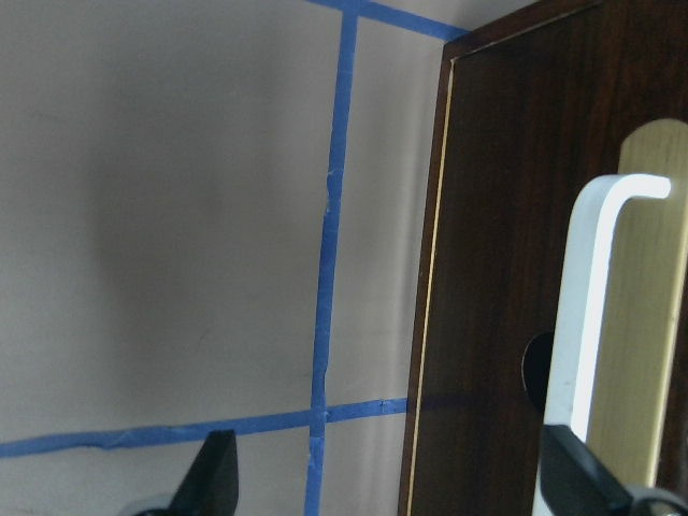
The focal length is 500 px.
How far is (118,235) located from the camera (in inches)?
9.82

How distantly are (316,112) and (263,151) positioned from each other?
39 mm

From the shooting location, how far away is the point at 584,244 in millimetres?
165

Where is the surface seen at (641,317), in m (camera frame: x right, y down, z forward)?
(0.103, 0.020, 0.174)

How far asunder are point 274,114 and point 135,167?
0.078m

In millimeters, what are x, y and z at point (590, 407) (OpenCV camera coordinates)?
(91, 55, 187)

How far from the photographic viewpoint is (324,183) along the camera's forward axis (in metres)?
0.291

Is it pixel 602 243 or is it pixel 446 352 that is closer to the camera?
pixel 602 243

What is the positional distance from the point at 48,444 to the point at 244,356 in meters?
0.104

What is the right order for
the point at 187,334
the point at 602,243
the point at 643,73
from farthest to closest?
the point at 187,334 > the point at 643,73 > the point at 602,243

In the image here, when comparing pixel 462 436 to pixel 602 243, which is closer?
pixel 602 243

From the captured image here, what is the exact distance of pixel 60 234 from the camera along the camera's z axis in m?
0.239

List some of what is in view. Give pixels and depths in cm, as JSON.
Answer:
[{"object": "white handle", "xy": [585, 323], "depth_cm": 16.5}]

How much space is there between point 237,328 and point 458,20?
0.769 feet

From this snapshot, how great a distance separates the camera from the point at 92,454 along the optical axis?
0.255 meters

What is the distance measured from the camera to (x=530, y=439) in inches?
9.21

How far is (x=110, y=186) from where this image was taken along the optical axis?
0.805 ft

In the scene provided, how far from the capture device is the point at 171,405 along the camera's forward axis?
0.269m
